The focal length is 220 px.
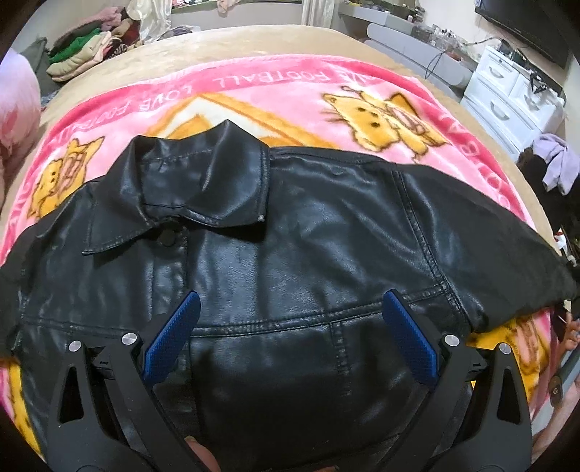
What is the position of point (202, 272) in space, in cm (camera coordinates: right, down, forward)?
(-6.8, 3.2, 16.2)

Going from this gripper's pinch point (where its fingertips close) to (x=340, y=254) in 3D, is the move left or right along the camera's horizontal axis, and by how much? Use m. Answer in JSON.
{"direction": "right", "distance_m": 0.039}

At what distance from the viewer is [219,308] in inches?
5.89

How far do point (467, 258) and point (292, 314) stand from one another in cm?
16.0

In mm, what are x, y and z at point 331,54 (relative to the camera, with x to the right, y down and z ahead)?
(136, -569, 546)

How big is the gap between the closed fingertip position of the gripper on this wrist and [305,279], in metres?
0.03

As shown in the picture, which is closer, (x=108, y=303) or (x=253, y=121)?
(x=108, y=303)

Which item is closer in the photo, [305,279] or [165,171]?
[305,279]

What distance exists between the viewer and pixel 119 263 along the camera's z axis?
0.15m

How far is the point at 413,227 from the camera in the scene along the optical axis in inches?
6.76

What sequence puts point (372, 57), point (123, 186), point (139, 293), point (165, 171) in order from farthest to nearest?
point (372, 57) > point (165, 171) > point (123, 186) > point (139, 293)

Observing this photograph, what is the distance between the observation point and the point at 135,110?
1.005 ft

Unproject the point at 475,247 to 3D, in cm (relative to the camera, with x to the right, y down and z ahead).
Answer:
(17.7, 1.5, 15.8)

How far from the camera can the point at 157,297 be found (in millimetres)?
146

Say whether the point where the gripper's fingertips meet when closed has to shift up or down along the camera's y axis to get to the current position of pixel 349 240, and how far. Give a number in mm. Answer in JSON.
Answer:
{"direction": "up", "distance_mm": 27}

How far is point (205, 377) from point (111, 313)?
0.10m

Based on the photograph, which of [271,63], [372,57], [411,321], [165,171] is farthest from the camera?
[372,57]

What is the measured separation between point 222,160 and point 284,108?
167 mm

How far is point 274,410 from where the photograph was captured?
11.4 cm

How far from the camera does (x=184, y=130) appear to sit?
0.27m

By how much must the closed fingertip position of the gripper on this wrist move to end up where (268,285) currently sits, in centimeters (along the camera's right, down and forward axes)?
(-1.5, 0.5, 2.9)

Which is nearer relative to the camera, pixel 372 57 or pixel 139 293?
pixel 139 293

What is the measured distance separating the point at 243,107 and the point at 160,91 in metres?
0.24

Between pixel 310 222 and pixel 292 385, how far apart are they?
12.7 cm

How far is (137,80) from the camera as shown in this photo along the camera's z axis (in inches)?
17.05

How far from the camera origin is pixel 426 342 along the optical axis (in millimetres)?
65

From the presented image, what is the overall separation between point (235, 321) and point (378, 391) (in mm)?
116
